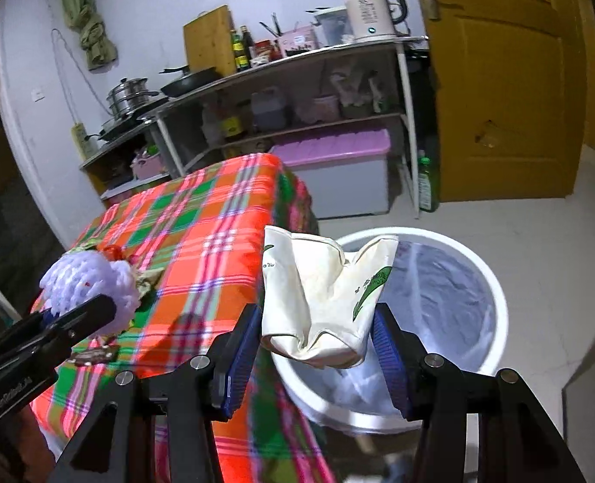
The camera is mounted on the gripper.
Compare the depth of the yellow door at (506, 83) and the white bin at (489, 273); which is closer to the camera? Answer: white bin
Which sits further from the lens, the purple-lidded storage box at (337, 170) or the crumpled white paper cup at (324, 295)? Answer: purple-lidded storage box
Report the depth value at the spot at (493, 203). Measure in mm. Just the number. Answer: 975
